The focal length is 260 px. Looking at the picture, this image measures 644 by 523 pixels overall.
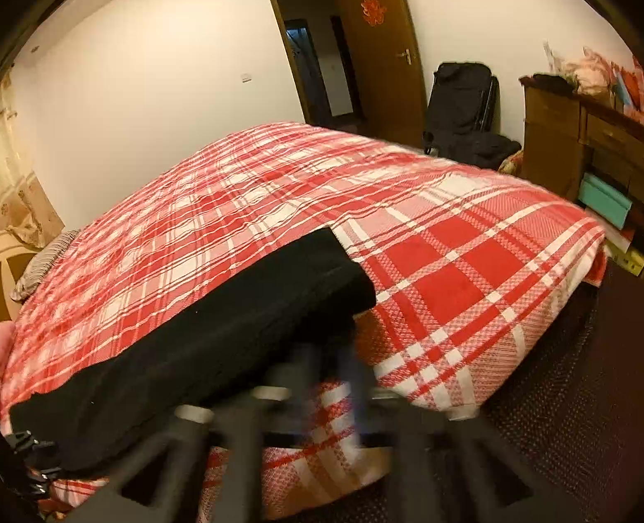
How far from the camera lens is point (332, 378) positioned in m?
0.113

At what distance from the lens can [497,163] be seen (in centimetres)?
118.2

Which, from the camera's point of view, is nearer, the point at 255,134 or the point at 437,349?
the point at 437,349

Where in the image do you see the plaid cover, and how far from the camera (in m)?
(445, 261), 0.146 m

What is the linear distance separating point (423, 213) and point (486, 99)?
1.817 m

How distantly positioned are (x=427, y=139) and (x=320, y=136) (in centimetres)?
151.6

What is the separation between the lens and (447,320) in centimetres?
11.6

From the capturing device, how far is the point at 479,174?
0.262 meters

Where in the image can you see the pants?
(197, 344)

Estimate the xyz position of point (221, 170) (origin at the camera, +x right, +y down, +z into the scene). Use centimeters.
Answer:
(-32.1, -29.7, 73.7)

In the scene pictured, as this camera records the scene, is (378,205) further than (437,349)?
Yes

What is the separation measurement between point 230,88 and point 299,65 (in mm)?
752

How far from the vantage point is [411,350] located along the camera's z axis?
0.112 metres

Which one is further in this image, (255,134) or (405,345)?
(255,134)

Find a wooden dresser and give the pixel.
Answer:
(561,129)

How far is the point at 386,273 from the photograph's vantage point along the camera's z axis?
0.157m

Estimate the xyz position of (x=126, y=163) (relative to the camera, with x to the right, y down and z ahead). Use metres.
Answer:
(-1.758, -0.920, 1.659)

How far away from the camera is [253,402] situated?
0.071m

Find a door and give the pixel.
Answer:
(379, 54)

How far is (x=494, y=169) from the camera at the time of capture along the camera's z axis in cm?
121.1

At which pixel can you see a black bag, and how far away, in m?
(462,100), 1.362 m

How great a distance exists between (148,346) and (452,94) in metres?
2.162
